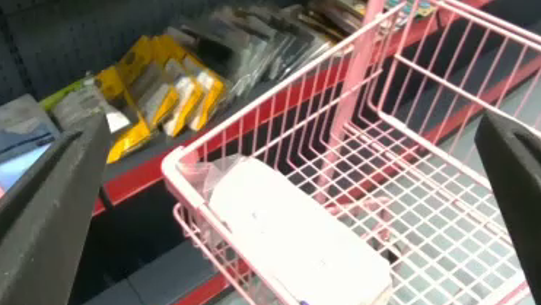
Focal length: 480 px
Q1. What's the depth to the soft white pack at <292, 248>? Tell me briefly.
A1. Looks like 0.458 metres.

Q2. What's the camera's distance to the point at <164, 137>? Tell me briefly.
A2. Roughly 0.842 metres from the viewpoint.

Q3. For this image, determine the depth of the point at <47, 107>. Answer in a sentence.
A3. That's 0.883 metres.

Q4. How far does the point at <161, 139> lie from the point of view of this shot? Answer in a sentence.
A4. Its depth is about 0.840 metres.

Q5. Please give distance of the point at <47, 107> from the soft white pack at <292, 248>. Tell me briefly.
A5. 0.634 metres or so.

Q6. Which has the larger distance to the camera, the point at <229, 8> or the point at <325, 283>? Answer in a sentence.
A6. My answer is the point at <229, 8>.

